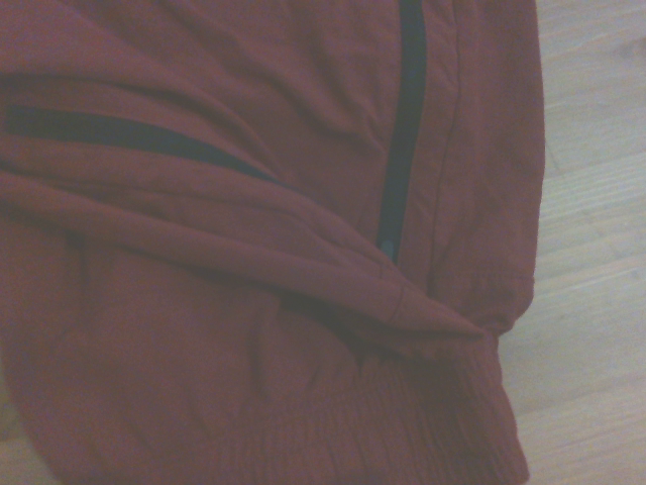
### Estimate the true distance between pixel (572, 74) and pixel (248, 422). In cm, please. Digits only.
20.0

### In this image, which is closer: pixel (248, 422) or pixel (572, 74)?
pixel (248, 422)

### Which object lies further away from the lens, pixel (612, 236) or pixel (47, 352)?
pixel (612, 236)

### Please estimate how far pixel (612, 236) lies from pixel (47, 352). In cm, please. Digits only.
23.4

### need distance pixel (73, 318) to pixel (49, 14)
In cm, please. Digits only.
12.2

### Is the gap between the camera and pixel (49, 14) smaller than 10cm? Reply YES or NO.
NO

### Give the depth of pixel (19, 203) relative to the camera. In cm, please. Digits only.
23.5

